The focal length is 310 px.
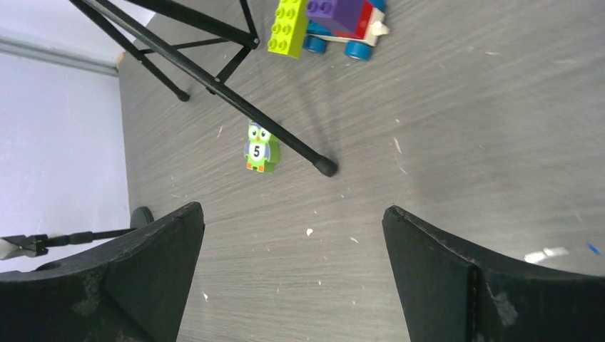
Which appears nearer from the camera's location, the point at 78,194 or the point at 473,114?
the point at 473,114

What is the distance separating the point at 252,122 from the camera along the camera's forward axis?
0.438m

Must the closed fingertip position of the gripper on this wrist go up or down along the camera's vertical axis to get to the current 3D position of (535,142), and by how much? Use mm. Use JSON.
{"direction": "up", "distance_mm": 43}

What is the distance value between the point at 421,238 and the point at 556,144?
201 mm

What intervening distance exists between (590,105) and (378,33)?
183 millimetres

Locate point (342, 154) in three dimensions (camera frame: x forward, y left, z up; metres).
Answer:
(0.356, -0.050, 0.023)

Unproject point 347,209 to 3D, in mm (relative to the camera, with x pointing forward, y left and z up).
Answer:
(352, -55, -40)

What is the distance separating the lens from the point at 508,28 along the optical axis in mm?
249

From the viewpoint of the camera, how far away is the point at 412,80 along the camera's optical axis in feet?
0.990

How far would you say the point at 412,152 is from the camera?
0.302m

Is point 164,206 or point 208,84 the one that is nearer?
point 208,84

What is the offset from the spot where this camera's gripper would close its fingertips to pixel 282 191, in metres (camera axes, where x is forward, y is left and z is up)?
(0.273, 0.020, -0.004)

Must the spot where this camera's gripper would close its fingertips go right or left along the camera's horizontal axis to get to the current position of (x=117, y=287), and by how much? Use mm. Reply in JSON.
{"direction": "left", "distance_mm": 43}

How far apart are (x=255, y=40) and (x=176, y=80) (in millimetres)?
265

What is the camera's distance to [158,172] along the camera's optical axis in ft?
2.235

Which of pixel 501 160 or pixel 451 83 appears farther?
pixel 451 83

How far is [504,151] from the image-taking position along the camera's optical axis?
0.823 ft

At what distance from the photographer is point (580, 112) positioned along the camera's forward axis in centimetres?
22.0

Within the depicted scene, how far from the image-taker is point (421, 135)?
11.65 inches

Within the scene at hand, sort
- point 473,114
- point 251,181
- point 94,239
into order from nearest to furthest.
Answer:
point 473,114 < point 251,181 < point 94,239

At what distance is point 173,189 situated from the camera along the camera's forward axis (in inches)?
24.78

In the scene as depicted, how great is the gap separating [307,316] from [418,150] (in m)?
0.248

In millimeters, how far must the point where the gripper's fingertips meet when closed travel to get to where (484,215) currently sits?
196

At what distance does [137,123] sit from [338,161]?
24.08 inches

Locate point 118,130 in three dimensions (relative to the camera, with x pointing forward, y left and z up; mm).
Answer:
(880, 519, 127)

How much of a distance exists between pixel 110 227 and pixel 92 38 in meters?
0.485

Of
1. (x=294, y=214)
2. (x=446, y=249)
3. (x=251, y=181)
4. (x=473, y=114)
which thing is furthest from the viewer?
(x=251, y=181)
